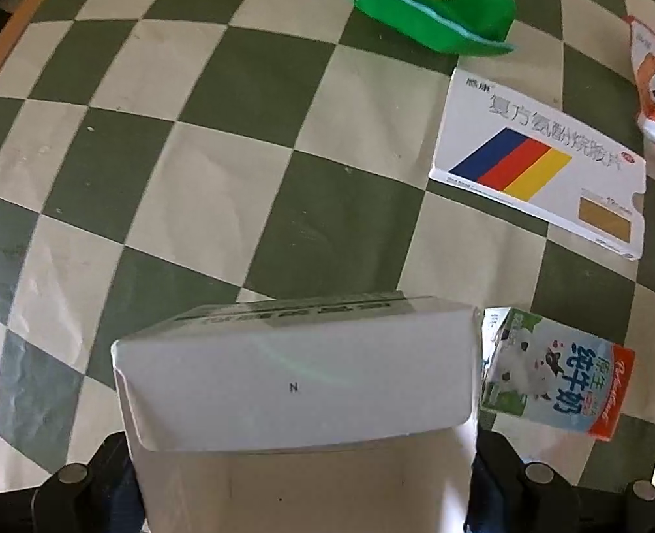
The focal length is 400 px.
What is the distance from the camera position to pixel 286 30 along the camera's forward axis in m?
0.230

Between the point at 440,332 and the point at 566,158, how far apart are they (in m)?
0.199

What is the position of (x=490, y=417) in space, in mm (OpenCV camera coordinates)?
(89, 80, 193)

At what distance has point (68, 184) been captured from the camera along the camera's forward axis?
8.55 inches

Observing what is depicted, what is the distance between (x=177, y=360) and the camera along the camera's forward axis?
2.72 inches

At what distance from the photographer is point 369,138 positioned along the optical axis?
0.712 feet

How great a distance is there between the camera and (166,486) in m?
0.079

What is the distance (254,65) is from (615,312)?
0.272 metres

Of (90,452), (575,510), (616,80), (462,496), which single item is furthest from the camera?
(616,80)

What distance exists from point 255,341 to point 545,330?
0.155 metres

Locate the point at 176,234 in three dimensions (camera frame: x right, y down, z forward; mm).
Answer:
(-84, -18, 211)

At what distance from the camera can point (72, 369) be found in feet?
0.655

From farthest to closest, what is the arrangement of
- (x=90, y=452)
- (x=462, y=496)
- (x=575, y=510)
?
(x=90, y=452) > (x=462, y=496) > (x=575, y=510)

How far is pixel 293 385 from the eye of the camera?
0.070m

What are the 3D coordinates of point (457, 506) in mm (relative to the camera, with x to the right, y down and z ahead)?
(32, 56, 79)

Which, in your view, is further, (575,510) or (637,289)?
(637,289)

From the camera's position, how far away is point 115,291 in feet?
0.677

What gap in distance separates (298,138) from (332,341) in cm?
17.1

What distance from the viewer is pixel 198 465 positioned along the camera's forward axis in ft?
0.321

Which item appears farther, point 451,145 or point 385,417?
point 451,145

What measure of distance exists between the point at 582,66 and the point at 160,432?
1.079ft

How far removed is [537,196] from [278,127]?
15.3cm
